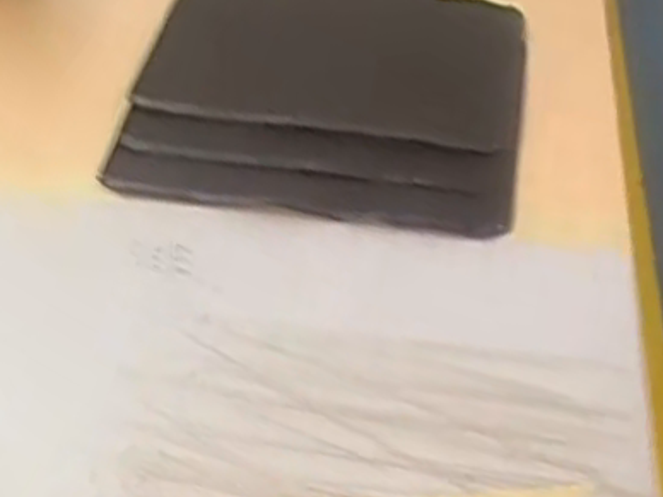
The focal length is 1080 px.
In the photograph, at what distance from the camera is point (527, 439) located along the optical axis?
0.360 metres

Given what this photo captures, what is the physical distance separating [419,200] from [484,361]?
3.19 inches

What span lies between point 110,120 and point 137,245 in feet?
0.263

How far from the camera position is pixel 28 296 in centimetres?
40.7

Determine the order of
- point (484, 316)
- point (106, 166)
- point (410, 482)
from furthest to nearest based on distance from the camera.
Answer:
1. point (106, 166)
2. point (484, 316)
3. point (410, 482)

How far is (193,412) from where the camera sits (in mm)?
368

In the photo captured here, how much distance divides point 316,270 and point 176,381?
0.069 m

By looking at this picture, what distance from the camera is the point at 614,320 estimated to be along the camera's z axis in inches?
15.40

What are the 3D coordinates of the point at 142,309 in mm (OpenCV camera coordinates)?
(-70, 23, 401)

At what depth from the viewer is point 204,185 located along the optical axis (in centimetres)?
44.0

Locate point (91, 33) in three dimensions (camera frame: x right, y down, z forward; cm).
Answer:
(-12.2, -10.9, 55.2)

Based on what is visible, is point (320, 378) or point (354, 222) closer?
point (320, 378)

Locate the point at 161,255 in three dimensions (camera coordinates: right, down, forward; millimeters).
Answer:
(-65, 3, 418)

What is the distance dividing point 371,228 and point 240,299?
62mm

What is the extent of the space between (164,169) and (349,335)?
0.114 metres

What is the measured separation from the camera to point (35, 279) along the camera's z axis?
0.413m

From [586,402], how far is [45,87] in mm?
301

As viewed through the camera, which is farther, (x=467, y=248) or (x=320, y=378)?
(x=467, y=248)

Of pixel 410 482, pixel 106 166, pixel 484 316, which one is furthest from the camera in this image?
pixel 106 166

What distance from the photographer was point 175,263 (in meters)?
0.415

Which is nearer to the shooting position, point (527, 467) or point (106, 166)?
point (527, 467)

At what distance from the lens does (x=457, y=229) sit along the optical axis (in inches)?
16.76

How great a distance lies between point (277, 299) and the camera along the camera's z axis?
0.400 meters
